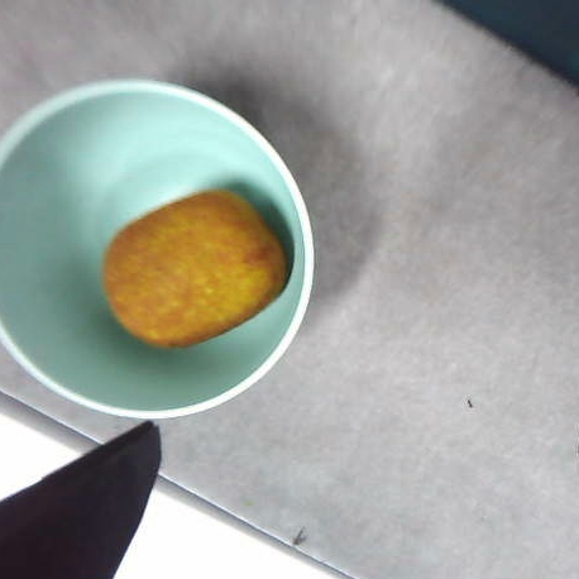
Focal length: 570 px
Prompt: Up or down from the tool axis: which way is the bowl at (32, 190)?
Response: Move the gripper up.

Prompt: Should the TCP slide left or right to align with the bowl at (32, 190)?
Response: left

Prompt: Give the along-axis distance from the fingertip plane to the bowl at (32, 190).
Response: About 11.5 centimetres, forward only.

